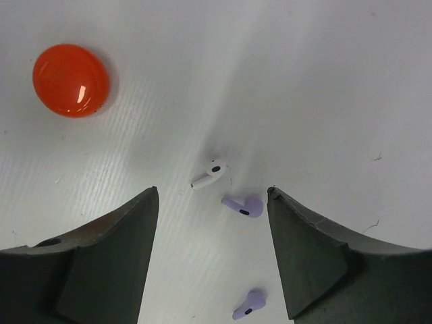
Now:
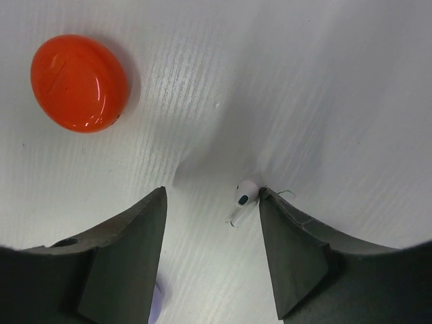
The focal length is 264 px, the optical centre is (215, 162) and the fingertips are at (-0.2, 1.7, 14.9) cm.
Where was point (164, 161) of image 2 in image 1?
[133, 144]
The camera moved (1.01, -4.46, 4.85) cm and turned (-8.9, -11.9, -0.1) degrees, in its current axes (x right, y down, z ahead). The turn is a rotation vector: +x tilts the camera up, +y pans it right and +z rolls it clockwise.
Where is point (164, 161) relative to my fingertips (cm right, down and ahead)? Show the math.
In image 1: (133, 144)
Lens distortion: small
Without the rotation = (133, 144) rotated by (8.9, 11.9, 0.1) degrees = (189, 103)
Disparity in y = 103 - 161 = -58 px
Pixels from centre = 103 - 162 = -59 px
Depth = (focal length * move down - pixels from centre * move ahead) / disparity = (264 * (-4.46) - (-59) * 4.85) / (-58) = (-1177.44 - (-286.15)) / (-58) = -891.29 / (-58) = 15.4 cm
Right of the camera = (x - centre x) * depth / focal length = (164 - 215) * 15.4 / 264 = -3.0 cm
Down from the camera = (y - centre y) * depth / focal length = (161 - 162) * 15.4 / 264 = -0.1 cm
Offset = (right, down, depth) - fingertips = (-3.0, -0.1, 15.4) - (-0.2, 1.7, 14.9) = (-2.8, -1.8, 0.5) cm
Between the fingers? no
